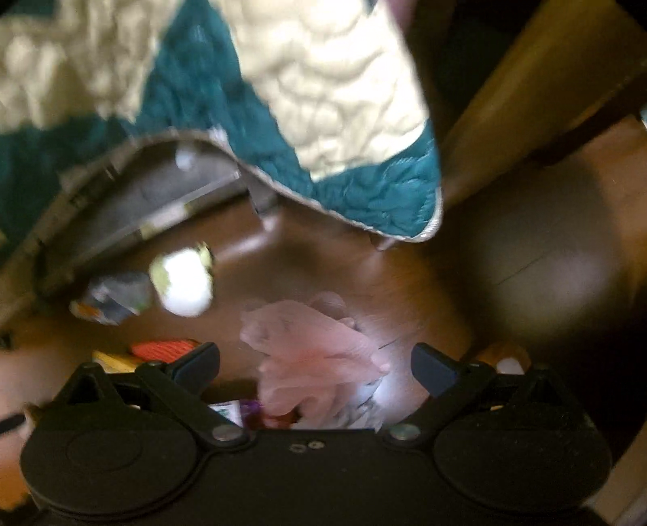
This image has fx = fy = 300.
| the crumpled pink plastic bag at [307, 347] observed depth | 0.263 m |
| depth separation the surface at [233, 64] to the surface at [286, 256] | 0.241 m |
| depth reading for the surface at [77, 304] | 0.296 m |
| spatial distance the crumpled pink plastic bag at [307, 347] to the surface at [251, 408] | 0.087 m |
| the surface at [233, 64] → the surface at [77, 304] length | 0.355 m |
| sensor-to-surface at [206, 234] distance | 0.353 m |
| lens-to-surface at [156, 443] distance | 0.047 m |
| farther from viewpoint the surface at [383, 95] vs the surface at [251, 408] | the surface at [251, 408] |
